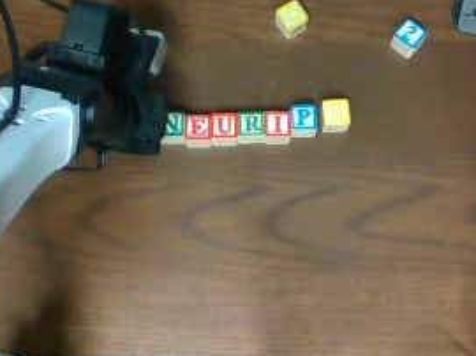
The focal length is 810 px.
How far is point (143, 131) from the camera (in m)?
0.804
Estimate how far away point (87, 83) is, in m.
0.640
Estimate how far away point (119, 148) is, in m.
0.809
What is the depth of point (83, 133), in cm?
64.8
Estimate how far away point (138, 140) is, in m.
0.804
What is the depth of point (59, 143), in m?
0.599
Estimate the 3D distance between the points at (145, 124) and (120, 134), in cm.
3.7
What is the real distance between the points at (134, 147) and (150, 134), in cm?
2.1
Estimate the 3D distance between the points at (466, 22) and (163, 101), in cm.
31.4
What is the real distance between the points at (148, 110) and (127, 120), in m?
0.036
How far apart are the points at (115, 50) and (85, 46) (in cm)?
3.5
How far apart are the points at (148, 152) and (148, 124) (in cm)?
2.8
